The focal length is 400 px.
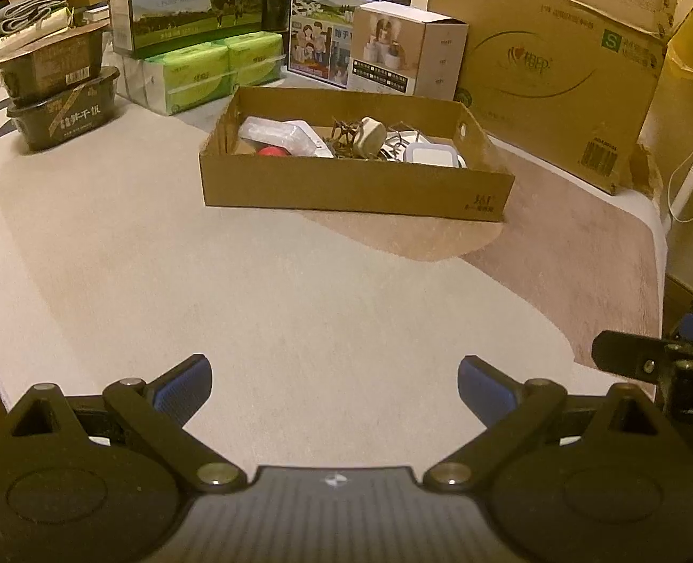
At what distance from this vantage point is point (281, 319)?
313 mm

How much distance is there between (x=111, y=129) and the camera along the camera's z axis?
1.714ft

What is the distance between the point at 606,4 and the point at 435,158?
371 millimetres

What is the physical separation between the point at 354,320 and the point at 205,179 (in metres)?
0.209

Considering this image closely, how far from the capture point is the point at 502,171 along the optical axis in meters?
0.412

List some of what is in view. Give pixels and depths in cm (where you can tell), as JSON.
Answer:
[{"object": "shallow cardboard tray", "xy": [356, 185], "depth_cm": 39.2}, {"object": "beige plug", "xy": [366, 137], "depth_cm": 46.7}, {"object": "white square case", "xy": [430, 155]}, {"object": "bed", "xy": [250, 298], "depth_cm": 32.5}, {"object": "white flat block", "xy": [300, 135], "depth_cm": 41.8}, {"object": "white box", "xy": [409, 53], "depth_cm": 48.5}]

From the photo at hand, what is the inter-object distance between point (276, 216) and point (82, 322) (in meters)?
0.217

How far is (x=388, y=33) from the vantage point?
48.8 centimetres

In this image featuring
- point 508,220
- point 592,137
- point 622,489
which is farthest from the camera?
point 592,137

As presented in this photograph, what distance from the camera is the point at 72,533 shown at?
3.9cm

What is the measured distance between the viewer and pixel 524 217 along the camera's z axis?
17.81 inches

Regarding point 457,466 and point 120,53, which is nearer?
point 457,466

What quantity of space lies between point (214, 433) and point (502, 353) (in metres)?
0.231

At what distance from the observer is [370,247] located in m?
0.384

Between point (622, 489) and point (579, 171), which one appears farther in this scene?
point (579, 171)

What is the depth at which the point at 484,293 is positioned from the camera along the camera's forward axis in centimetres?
35.7

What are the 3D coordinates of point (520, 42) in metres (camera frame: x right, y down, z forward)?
(0.271, -0.361, 0.486)

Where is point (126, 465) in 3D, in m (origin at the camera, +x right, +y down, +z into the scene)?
(-0.038, 0.033, 0.057)
